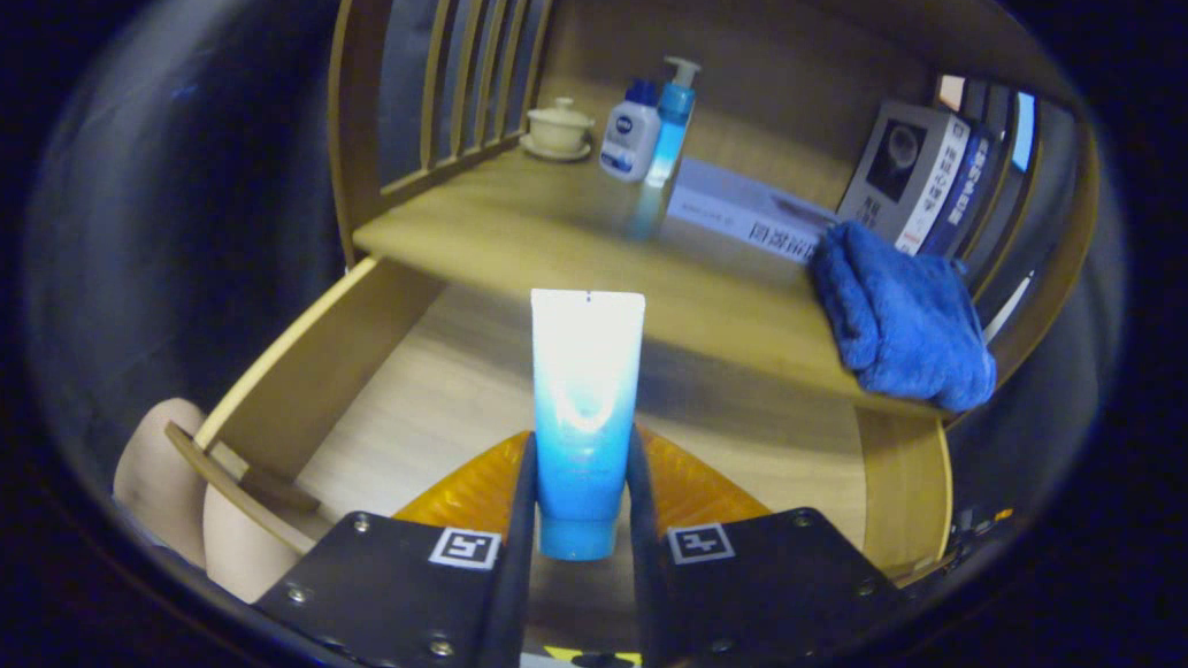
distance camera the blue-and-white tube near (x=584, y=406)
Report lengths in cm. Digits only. 11.8
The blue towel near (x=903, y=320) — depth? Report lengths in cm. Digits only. 18.3
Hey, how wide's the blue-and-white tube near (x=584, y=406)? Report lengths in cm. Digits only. 3.3
